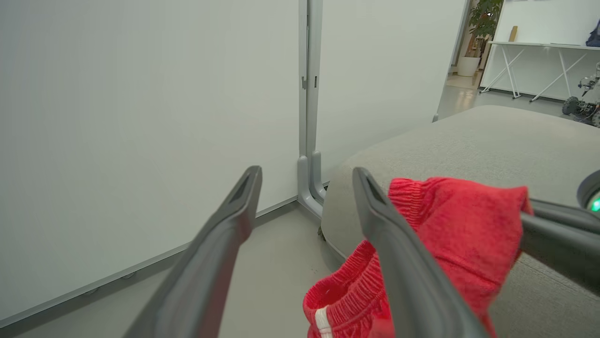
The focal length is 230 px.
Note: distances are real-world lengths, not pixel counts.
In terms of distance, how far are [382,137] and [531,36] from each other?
3.59 metres

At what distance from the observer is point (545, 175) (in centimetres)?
44.4

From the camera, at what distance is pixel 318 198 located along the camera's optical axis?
874 millimetres

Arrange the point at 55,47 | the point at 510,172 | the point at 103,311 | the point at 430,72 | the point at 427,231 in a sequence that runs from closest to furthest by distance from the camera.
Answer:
the point at 427,231, the point at 55,47, the point at 510,172, the point at 103,311, the point at 430,72

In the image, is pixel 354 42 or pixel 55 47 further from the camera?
pixel 354 42

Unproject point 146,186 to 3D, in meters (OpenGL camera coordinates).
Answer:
(-0.356, -0.059, -0.522)

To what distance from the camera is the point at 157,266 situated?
2.151 feet

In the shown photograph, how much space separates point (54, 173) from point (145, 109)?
203 millimetres

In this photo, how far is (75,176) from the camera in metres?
0.43

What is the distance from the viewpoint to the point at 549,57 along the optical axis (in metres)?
2.80

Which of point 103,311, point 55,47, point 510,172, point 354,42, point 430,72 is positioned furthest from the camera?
point 430,72

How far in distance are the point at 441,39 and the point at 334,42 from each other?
70.8cm

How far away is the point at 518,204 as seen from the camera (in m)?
0.10

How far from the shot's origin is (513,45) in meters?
3.07

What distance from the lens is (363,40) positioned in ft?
2.53

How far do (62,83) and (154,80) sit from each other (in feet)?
0.48

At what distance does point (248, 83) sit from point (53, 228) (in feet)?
1.70

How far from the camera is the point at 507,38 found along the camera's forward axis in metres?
3.09

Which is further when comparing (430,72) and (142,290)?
(430,72)

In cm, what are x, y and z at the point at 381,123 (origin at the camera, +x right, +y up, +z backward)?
(35.9, 16.7, -102.7)

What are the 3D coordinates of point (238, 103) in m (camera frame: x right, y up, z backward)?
(-0.160, 0.149, -0.586)

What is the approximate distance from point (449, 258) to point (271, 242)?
0.71 metres

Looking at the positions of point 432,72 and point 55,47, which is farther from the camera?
point 432,72
